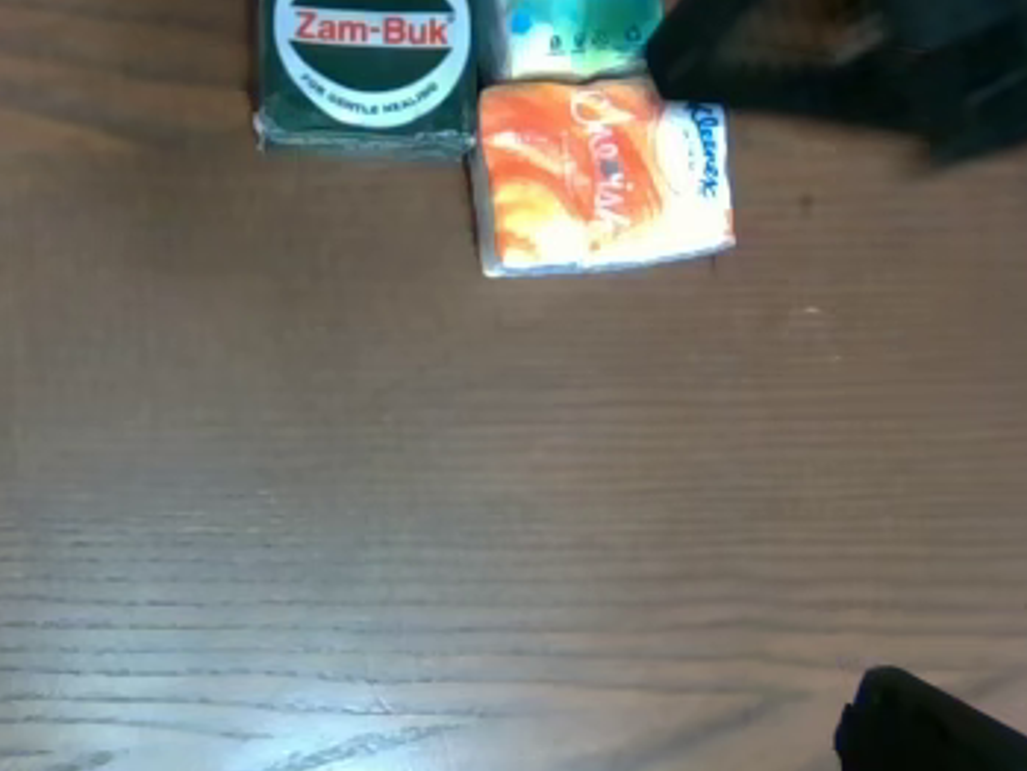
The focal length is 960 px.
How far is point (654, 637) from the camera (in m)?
0.31
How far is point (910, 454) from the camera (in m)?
0.32
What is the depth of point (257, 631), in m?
0.29
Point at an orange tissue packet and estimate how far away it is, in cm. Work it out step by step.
Position in the image: (595, 169)
Opposite edges: (475, 183), (725, 164)
Size in the image = sqrt((725 - 475)**2 + (183 - 164)**2) = 251 px
Real size ~ 7.3 cm
Depth = focal length * real size / size in the image = 960 * 7.3 / 251 = 27.9 cm
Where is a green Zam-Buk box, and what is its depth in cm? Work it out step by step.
Position in the image: (369, 51)
Opposite edges: (261, 34), (470, 37)
Size in the image = sqrt((470 - 261)**2 + (37 - 34)**2) = 209 px
Real size ~ 5.9 cm
Depth = focal length * real size / size in the image = 960 * 5.9 / 209 = 27.1 cm
